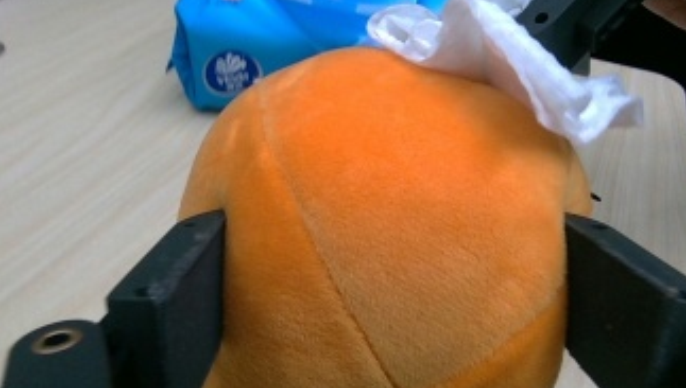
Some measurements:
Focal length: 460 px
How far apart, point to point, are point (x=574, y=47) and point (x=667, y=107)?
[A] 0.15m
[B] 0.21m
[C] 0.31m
[C] 0.31m
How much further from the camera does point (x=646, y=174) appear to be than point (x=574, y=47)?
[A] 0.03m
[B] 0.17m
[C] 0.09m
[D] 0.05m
[B] 0.17m
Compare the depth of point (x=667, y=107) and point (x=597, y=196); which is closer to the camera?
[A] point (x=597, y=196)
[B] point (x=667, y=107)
[A] point (x=597, y=196)
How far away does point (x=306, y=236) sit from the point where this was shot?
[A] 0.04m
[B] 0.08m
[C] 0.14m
[B] 0.08m
